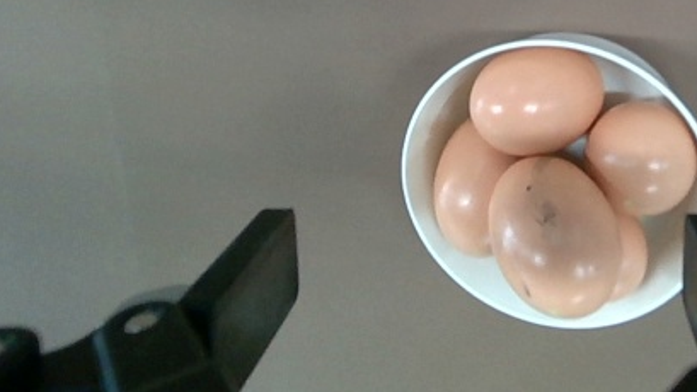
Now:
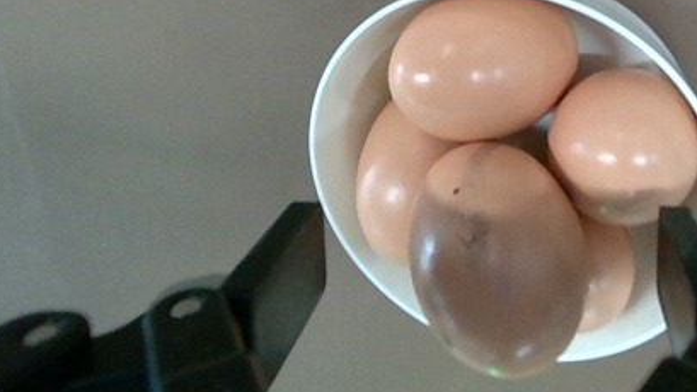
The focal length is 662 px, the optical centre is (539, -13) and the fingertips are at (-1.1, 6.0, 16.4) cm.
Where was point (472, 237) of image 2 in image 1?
[544, 218]
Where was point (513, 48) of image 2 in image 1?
[560, 87]
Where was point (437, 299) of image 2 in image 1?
[517, 266]
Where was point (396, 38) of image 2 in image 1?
[471, 81]
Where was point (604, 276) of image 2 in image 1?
[627, 256]
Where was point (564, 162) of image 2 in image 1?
[600, 169]
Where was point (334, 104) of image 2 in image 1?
[421, 131]
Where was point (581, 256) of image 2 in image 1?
[615, 238]
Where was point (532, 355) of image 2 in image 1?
[584, 303]
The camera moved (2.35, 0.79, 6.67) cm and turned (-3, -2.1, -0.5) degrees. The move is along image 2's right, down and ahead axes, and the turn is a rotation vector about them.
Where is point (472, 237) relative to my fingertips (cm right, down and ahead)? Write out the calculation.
Same point in image 1: (544, 218)
Lens distortion: small
With the camera's turn undone = (544, 218) rotated by (3, 2.1, 0.5) degrees = (566, 180)
Parallax in x = 566 − 472 = 94 px
Pixels from centre = 566 − 539 = 27 px
Depth = (focal length × move right − pixels from centre × move ahead) / parallax = (662 × 2.35 − 27 × 6.67) / 94 = (1555.7 − 180.09) / 94 = 1375.61 / 94 = 14.6 cm
Right of the camera = (x − centre x) × depth / focal length = (472 − 539) × 14.6 / 662 = -1.5 cm
Down from the camera = (y − centre y) × depth / focal length = (237 − (-13)) × 14.6 / 662 = 5.5 cm
Offset = (right, down, depth) − fingertips = (-1.5, 5.5, 14.6) − (-1.1, 6.0, 16.4) = (-0.4, -0.5, -1.8) cm
Would the fingertips close on that exact spot? yes
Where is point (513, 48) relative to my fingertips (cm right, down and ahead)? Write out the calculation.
Same point in image 1: (560, 87)
Lens distortion: small
With the camera's turn undone = (560, 87) rotated by (3, 2.1, 0.5) degrees = (583, 52)
Parallax in x = 583 − 513 = 70 px
Pixels from centre = 583 − 539 = 44 px
Depth = (focal length × move right − pixels from centre × move ahead) / parallax = (662 × 2.35 − 44 × 6.67) / 70 = (1555.7 − 293.48) / 70 = 1262.22 / 70 = 18.0 cm
Right of the camera = (x − centre x) × depth / focal length = (513 − 539) × 18.0 / 662 = -0.7 cm
Down from the camera = (y − centre y) × depth / focal length = (48 − (-13)) × 18.0 / 662 = 1.7 cm
Offset = (right, down, depth) − fingertips = (-0.7, 1.7, 18.0) − (-1.1, 6.0, 16.4) = (0.4, -4.3, 1.6) cm
Would the fingertips close on that exact spot? no
